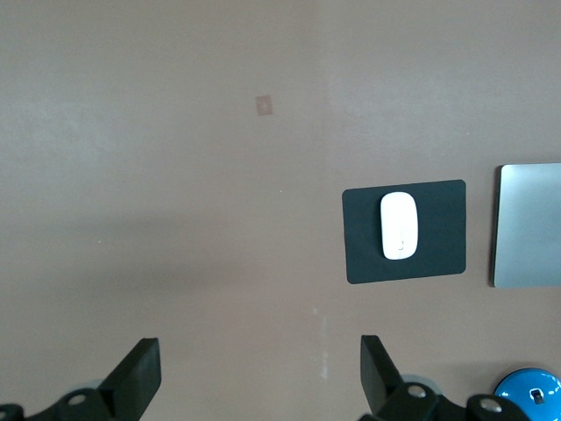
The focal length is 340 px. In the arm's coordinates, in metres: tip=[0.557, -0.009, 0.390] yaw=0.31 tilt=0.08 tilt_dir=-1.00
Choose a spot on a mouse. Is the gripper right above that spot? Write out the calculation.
Mouse: pixel (398, 206)
Going straight down, the gripper lands at: (271, 211)
Gap right in the picture: about 0.204 m
Gap up in the picture: about 0.005 m
Picture right, in the arm's axes = (cos(yaw), sin(yaw)) = (cos(0.31), sin(0.31)) = (0.952, 0.305)
Picture up, in the arm's axes = (-sin(yaw), cos(yaw)) = (-0.305, 0.952)
Move = gap right * picture right + gap up * picture up = 0.204 * (0.952, 0.305) + 0.005 * (-0.305, 0.952) = (0.193, 0.067) m
New position = tip + move = (0.557, -0.009) + (0.193, 0.067) = (0.750, 0.058) m
Length of the move = sqrt(0.193^2 + 0.067^2) = 0.204 m
Lined up (within 0.02 m)? 0.204 >= 0.02, so no
